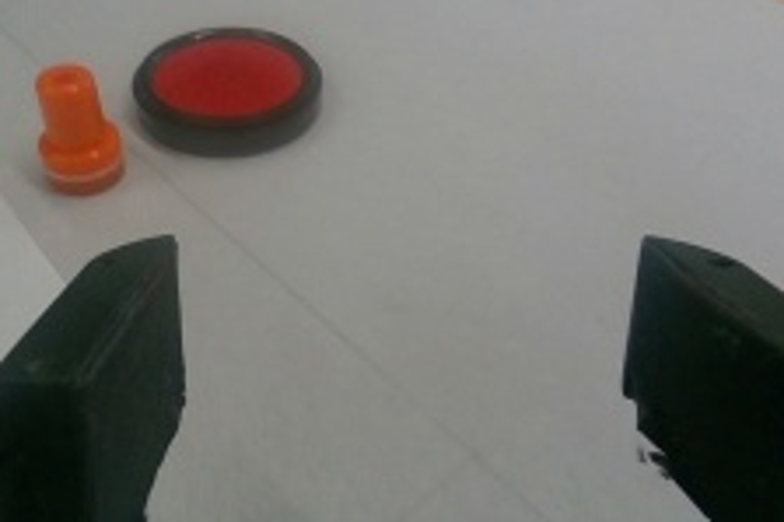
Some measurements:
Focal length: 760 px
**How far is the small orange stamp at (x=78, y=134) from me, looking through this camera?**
Somewhere near 23.6 cm.

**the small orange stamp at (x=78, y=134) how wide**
Around 2.2 cm across.

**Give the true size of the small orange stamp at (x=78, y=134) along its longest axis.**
Around 4.0 cm long.

